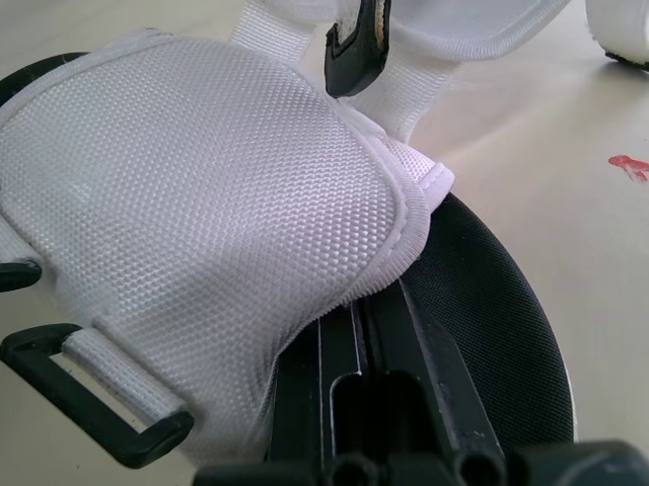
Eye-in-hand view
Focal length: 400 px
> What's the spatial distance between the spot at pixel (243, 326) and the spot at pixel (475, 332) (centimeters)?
about 6.0 centimeters
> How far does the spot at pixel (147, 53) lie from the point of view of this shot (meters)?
about 0.083 meters
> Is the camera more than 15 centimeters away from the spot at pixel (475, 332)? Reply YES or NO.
NO
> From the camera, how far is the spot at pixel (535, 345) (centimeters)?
about 9.3 centimeters
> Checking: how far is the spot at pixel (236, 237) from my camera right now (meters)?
about 0.066 meters
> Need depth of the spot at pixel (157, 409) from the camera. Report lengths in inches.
about 2.4 inches
